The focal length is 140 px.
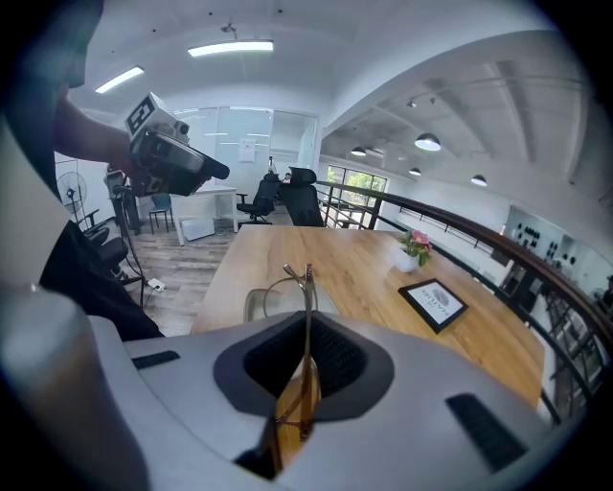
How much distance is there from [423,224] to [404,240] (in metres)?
6.258

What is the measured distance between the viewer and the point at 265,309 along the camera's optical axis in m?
0.240

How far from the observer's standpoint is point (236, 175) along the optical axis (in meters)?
2.674

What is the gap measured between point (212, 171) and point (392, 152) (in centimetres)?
655.6

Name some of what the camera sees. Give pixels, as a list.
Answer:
- glasses (307, 287)

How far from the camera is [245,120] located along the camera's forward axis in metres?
2.267

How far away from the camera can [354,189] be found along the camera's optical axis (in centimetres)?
167.6

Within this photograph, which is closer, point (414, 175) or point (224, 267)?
point (224, 267)

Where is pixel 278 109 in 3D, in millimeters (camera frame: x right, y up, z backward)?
(-595, 2638, -2254)

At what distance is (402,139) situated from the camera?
13.003 ft

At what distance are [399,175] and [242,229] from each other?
6.588 metres

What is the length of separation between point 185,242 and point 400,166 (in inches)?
278.26

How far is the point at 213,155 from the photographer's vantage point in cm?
239.3

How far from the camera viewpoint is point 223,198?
270.1 cm

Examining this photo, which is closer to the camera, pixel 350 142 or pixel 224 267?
pixel 224 267

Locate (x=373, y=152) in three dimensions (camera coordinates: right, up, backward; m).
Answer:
(2.473, 3.417, -4.750)

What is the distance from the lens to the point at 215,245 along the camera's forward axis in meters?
1.910

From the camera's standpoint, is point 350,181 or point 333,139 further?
point 350,181
